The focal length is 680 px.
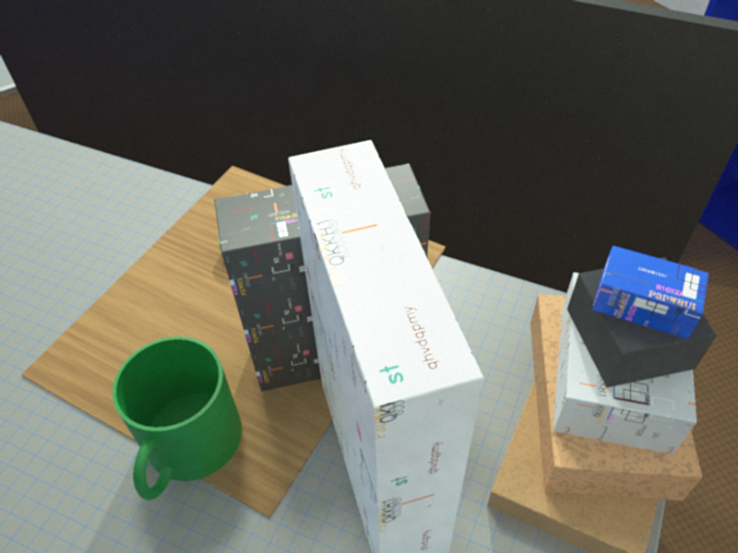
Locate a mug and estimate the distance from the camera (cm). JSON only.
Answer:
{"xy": [172, 398], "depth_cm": 65.6}

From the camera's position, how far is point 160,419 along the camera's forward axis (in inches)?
25.45

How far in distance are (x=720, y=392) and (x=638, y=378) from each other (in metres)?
1.344

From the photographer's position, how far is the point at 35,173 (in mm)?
889

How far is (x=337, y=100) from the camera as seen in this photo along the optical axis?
1.105 m

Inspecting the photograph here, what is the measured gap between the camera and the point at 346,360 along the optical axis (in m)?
0.399

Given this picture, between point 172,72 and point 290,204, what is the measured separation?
0.799 metres

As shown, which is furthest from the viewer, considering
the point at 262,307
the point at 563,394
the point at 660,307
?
the point at 262,307

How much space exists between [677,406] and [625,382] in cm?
3.9

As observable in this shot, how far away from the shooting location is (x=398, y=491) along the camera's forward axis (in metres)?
0.415

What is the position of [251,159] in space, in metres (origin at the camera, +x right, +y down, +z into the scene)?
(-0.225, -0.224, 1.304)

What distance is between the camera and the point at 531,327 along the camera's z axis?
66.5 cm

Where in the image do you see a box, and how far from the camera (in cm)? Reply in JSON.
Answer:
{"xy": [651, 292], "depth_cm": 47.0}

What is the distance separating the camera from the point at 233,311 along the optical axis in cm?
73.3

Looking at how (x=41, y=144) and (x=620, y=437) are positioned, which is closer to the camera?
(x=620, y=437)

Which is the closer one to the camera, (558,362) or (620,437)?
(620,437)

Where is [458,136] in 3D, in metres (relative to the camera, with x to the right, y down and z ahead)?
(0.140, -0.217, 1.056)

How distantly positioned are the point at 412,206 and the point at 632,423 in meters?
0.234

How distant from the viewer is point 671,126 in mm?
898
